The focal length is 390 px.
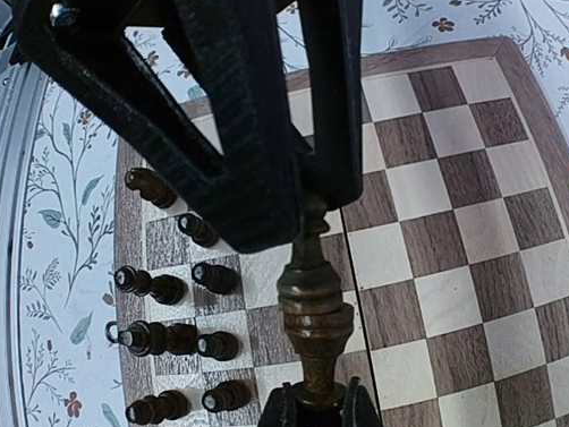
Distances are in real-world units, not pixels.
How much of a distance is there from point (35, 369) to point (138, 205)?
16.4 cm

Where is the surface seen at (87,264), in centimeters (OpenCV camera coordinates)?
(-14.6, 3.8, 26.0)

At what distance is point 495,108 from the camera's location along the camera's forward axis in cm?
20.0

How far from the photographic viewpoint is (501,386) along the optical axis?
0.509ft

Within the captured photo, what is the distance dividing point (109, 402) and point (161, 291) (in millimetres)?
107

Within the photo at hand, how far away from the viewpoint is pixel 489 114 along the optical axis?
0.656ft

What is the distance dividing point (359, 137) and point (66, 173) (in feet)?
0.955

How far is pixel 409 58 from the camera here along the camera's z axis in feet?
0.733

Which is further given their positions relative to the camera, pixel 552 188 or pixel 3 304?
pixel 3 304

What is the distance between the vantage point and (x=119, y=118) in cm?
7.1

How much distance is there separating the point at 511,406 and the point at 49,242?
1.095 ft

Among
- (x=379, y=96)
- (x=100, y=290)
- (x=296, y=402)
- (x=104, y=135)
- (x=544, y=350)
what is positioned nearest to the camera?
(x=296, y=402)

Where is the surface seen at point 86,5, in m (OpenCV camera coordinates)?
(-0.041, -0.042, 0.064)

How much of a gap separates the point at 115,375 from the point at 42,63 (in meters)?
0.220

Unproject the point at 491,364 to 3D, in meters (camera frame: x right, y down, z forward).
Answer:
(0.100, 0.075, 0.160)

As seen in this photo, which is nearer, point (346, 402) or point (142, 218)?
point (346, 402)

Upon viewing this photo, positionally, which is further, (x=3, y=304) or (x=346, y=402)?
(x=3, y=304)

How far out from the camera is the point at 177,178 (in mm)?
72

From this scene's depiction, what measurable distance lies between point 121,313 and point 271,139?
0.196 metres

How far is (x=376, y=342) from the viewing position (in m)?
0.177

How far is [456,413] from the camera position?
0.157m

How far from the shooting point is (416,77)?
0.218 metres

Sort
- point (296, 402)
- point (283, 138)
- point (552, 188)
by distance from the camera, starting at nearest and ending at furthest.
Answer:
point (283, 138) < point (296, 402) < point (552, 188)
